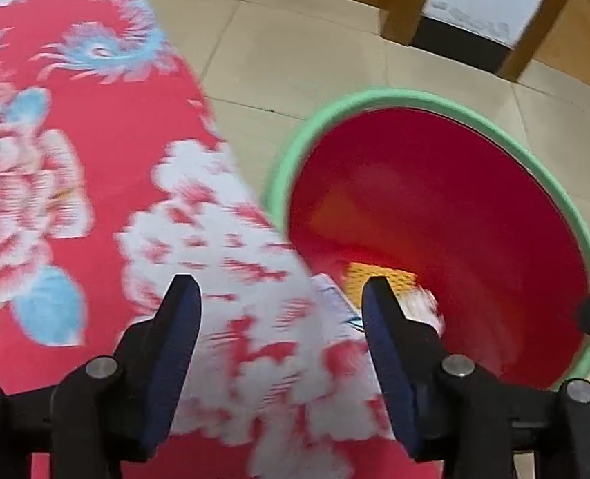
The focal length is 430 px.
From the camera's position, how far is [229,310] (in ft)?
0.591

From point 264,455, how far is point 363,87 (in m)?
1.113

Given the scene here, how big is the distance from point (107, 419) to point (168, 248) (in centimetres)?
12.4

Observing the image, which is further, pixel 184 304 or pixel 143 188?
pixel 143 188

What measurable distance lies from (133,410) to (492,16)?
1.452 metres

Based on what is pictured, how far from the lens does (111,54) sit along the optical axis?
24.4 cm

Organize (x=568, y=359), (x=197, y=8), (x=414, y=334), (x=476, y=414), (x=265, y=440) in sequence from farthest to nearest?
(x=197, y=8)
(x=568, y=359)
(x=265, y=440)
(x=414, y=334)
(x=476, y=414)

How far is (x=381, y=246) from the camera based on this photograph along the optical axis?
46.3 centimetres

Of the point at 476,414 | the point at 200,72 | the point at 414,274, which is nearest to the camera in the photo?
the point at 476,414

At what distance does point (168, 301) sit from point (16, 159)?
0.156 m

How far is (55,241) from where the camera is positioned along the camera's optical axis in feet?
0.578

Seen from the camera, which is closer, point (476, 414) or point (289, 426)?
point (476, 414)

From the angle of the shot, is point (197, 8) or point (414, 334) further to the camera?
point (197, 8)

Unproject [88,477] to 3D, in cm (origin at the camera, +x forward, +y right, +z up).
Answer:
(5.3, -3.1, -3.8)

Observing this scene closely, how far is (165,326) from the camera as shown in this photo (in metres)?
0.096

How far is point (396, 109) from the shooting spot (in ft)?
0.980

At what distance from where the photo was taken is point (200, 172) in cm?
21.2

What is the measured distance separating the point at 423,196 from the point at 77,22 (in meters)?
0.330

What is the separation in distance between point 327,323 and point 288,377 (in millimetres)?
31

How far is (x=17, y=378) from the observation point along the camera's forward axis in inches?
5.64

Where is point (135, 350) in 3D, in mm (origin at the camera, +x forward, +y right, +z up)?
(86, -34, -25)

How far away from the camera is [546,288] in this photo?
302 mm

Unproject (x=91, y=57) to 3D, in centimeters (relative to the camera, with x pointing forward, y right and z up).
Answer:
(23.9, -13.5, 11.6)
